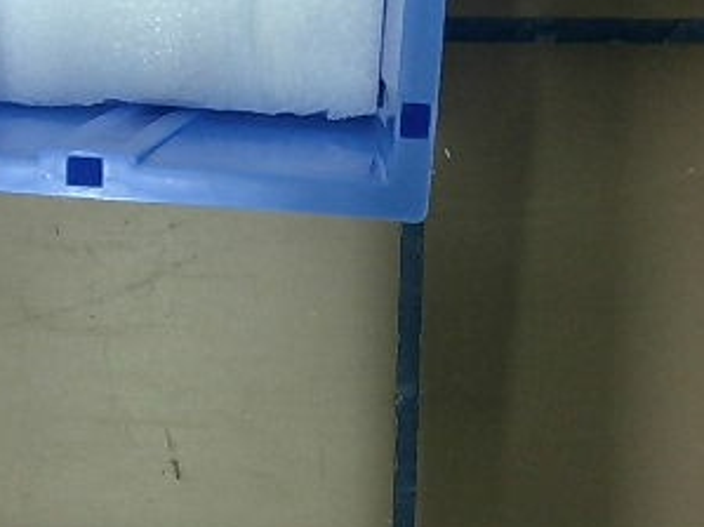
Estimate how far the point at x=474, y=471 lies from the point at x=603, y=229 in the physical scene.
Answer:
4.8in
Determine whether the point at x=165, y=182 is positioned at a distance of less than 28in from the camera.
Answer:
yes
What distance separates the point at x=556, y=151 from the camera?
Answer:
18.1in
